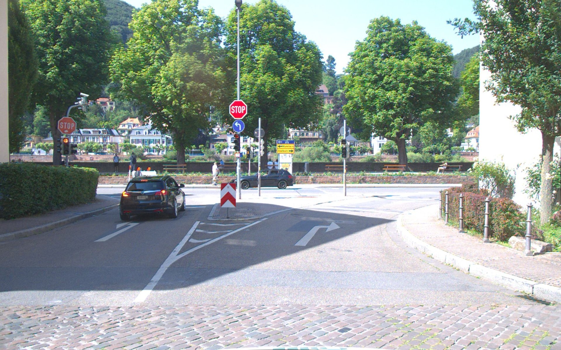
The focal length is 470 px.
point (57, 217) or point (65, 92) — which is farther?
point (65, 92)

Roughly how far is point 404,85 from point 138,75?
77.1ft

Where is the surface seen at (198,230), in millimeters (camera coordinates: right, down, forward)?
(-2327, 1501, 12657)

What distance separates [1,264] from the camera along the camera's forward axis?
8.36 metres

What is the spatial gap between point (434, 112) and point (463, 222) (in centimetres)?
3897

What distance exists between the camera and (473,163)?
52.2 ft

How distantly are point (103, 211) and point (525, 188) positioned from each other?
15.6 meters

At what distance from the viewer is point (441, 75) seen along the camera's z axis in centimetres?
4415

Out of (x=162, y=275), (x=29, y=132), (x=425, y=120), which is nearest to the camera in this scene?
(x=162, y=275)

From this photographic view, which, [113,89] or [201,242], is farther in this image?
[113,89]

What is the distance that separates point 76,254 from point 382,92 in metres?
39.8

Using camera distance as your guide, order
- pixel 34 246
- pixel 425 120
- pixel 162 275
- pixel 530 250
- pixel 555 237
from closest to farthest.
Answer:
pixel 162 275
pixel 530 250
pixel 555 237
pixel 34 246
pixel 425 120

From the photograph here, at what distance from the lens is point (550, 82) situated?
1034 cm

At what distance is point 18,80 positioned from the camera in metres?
23.6

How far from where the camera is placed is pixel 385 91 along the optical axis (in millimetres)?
48182

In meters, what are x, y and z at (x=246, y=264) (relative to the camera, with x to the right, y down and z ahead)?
(-0.66, 1.52, 8.15)

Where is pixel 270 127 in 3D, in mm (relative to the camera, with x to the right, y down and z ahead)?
(-1447, -4168, 45972)

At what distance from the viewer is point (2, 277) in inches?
285

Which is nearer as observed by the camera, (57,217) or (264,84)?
(57,217)

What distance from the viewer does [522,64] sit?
448 inches

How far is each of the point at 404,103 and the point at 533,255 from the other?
43.2 m

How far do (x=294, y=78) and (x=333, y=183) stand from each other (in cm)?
932

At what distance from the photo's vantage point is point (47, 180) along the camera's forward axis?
16.6m
